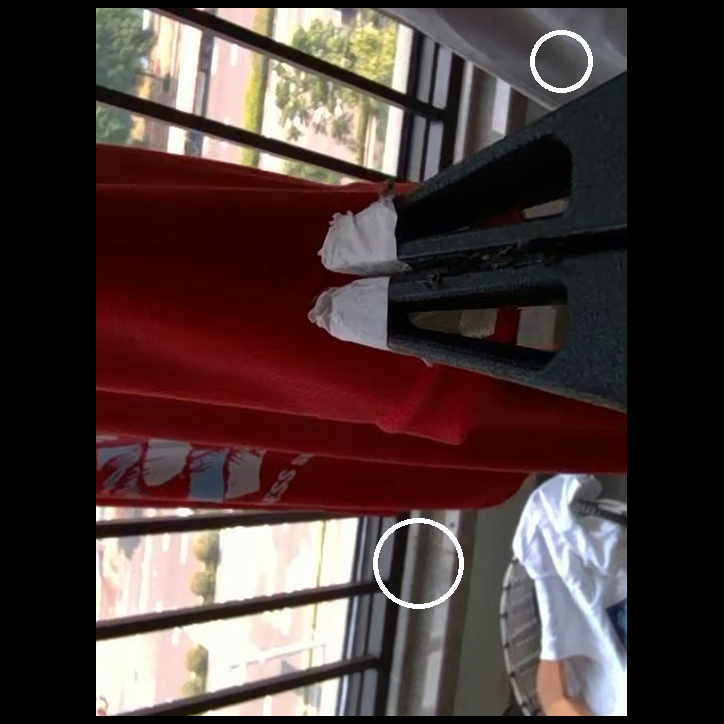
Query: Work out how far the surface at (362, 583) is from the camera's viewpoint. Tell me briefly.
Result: Maybe 1.20m.
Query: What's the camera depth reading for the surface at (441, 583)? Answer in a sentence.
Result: Its depth is about 1.21m.
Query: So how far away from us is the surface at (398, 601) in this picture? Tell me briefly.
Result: Approximately 1.24m.
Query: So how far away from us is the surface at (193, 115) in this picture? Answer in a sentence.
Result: I'd estimate 0.93m.
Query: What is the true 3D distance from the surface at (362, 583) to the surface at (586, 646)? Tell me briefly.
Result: Roughly 0.38m.
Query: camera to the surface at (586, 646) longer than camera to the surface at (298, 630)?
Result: no
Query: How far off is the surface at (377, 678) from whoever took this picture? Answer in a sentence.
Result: It's about 1.23m away.
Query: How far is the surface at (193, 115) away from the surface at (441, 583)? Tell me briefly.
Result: Close to 0.81m.
